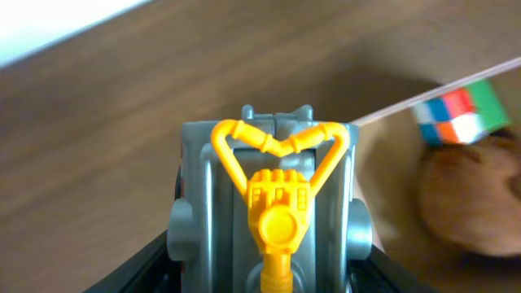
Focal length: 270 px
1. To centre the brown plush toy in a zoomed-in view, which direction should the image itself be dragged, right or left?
left
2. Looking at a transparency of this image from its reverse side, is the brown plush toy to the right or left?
left
